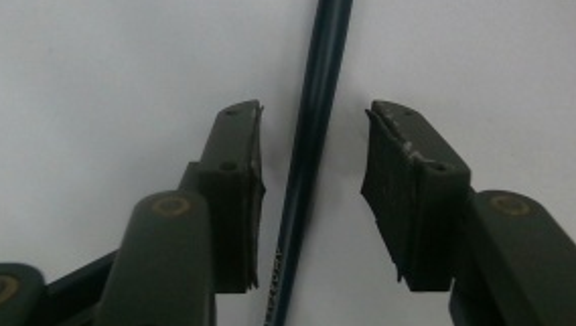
camera to the shaft located at (309, 154) distance pls 10.5 centimetres
Where along the depth axis is pixel (313, 13), counting from the camera? 10.2 centimetres
Distance of pixel (246, 144) from the lens? 7.6 centimetres
Pixel (17, 53) is how far from the shaft located at (309, 154)? 7.5 centimetres
From the camera's point of view, is pixel (400, 231) more than 20 centimetres away? no
